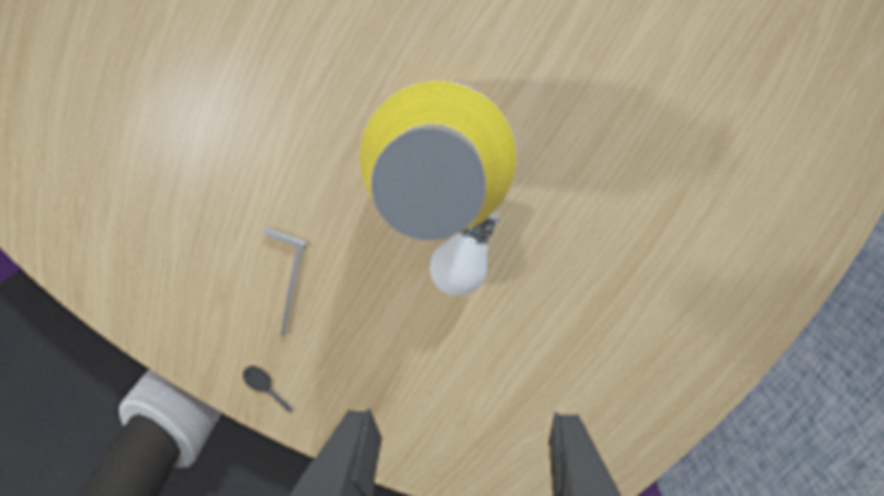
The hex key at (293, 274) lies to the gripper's left.
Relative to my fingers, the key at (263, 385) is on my left.
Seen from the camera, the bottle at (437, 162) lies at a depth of 10.4cm.
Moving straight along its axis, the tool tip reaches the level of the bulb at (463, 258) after 10.9cm.
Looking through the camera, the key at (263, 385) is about 28.0cm away.
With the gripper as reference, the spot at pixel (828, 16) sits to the right.
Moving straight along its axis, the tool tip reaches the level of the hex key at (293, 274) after 12.0cm.
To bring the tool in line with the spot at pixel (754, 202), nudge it right.
